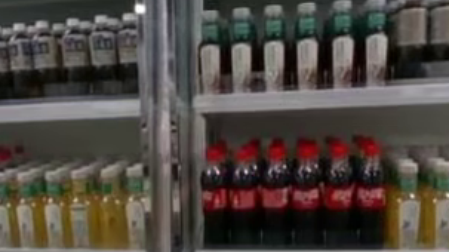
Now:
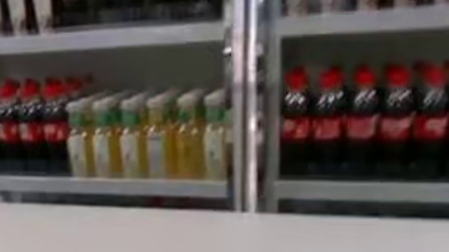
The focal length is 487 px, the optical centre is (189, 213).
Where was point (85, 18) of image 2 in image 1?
[12, 93]
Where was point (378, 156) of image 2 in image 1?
[292, 225]
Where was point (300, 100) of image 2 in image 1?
[217, 171]
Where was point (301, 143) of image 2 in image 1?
[220, 212]
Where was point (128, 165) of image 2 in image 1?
[52, 234]
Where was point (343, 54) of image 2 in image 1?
[261, 129]
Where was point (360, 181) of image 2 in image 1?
[276, 249]
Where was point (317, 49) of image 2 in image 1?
[238, 124]
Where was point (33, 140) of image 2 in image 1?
out of view
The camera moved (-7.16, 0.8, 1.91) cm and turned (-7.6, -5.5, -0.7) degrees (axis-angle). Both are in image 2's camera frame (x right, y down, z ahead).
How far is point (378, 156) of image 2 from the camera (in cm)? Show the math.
Match in image 1: (292, 225)
Lens distortion: small
Without the rotation = (292, 225) rotated by (7.6, 5.5, 0.7) degrees = (343, 161)
Disparity in x = 343 − 378 = -35 px
Pixels from centre = 343 − 189 = 154 px
Depth = (focal length × move right − pixels from centre × move ahead) / disparity = (487 × (-7.16) − 154 × 1.91) / (-35) = (-3486.92 − 294.14) / (-35) = -3781.06 / (-35) = 108.0 cm
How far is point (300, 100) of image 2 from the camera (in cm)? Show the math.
Match in image 1: (217, 171)
Lens distortion: small
Without the rotation = (217, 171) rotated by (7.6, 5.5, 0.7) degrees = (266, 105)
Disparity in x = 266 − 300 = -34 px
Pixels from centre = 266 − 189 = 77 px
Depth = (focal length × move right − pixels from centre × move ahead) / disparity = (487 × (-7.16) − 77 × 1.91) / (-34) = (-3486.92 − 147.07) / (-34) = -3633.99 / (-34) = 106.9 cm
